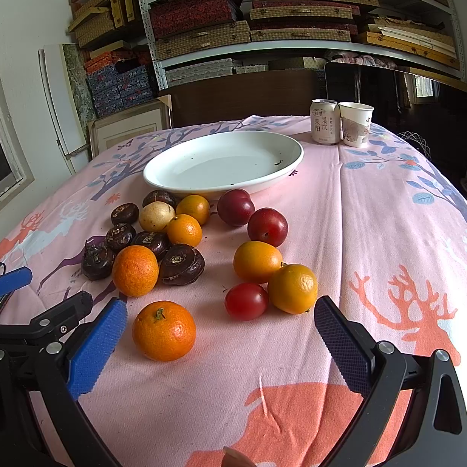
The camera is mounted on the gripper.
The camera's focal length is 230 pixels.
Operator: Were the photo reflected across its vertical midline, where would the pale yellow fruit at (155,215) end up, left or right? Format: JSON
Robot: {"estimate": "right"}
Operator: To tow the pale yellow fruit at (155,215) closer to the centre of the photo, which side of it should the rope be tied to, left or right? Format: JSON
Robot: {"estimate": "right"}
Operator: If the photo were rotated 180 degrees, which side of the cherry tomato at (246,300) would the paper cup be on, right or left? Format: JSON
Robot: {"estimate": "left"}
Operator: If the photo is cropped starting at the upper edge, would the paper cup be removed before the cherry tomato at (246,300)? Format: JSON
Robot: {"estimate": "yes"}
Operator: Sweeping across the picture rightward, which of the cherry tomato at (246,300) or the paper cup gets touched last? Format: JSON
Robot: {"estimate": "the paper cup"}
